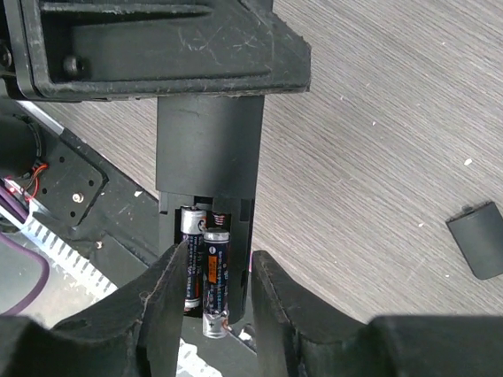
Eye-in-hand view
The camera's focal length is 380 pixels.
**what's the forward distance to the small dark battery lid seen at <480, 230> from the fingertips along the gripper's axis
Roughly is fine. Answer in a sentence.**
In the gripper's forward direction, the gap from the tips to the small dark battery lid seen at <480, 230> measures 0.10 metres.

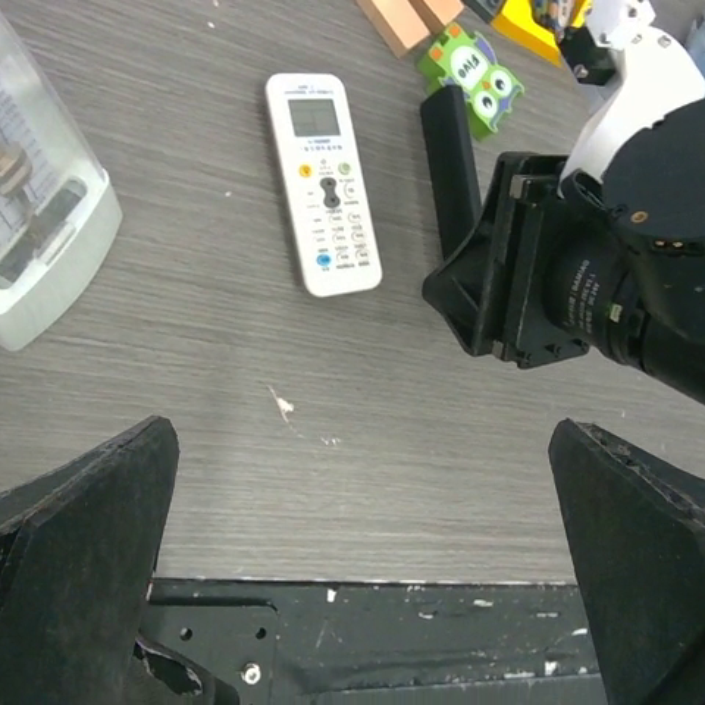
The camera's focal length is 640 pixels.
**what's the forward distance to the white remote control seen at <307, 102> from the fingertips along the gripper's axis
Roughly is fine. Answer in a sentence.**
In the gripper's forward direction, the gap from the tips to the white remote control seen at <307, 102> measures 0.27 metres.

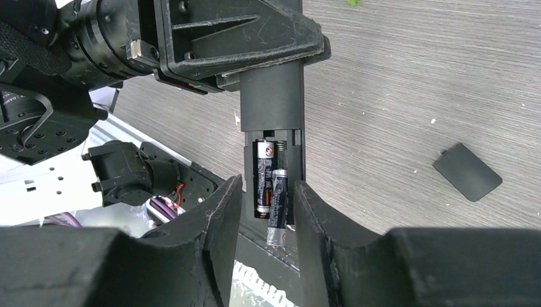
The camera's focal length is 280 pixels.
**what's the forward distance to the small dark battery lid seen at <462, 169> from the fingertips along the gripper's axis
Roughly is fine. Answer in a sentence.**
In the gripper's forward direction, the gap from the tips to the small dark battery lid seen at <462, 169> measures 0.10 metres.

